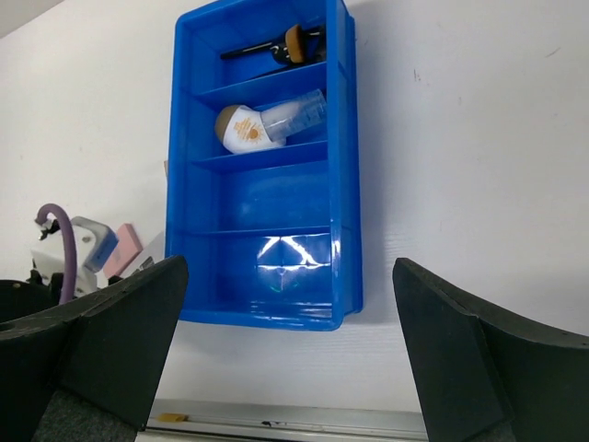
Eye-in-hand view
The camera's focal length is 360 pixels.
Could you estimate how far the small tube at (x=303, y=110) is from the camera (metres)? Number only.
0.382
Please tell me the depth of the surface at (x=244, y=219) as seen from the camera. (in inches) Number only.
17.3
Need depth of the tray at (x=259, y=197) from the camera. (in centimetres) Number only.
43.4
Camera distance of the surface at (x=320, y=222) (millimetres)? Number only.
399
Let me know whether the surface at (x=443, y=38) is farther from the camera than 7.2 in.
yes
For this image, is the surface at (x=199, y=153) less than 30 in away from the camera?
yes
